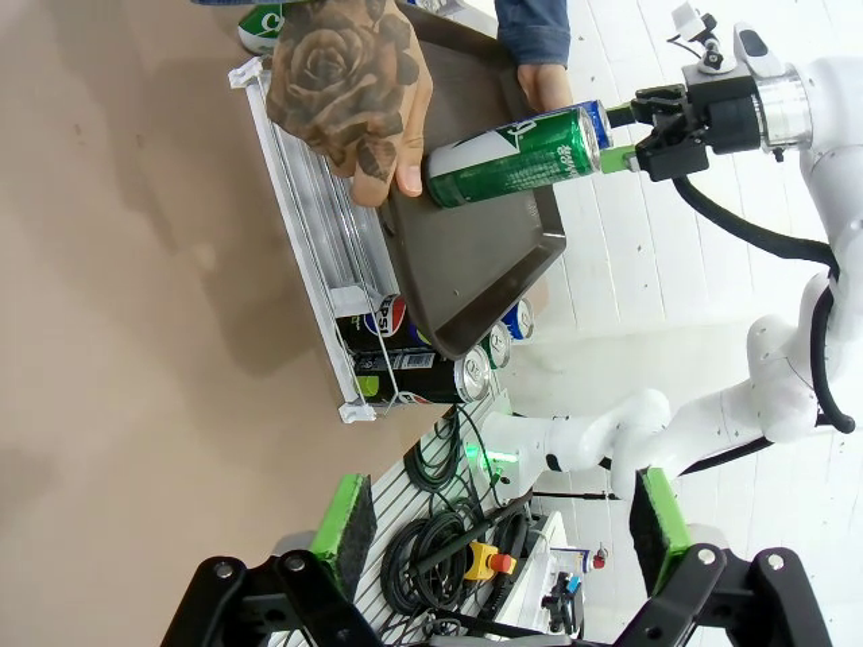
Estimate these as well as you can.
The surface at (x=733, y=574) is 37.0 cm above the table.
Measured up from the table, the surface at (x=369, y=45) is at 21.3 cm.
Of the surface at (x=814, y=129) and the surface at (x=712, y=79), the surface at (x=712, y=79) is lower.
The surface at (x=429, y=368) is 11.3 cm above the table.
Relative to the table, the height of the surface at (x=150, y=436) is 0.0 cm.
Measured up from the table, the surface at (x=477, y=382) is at 14.5 cm.
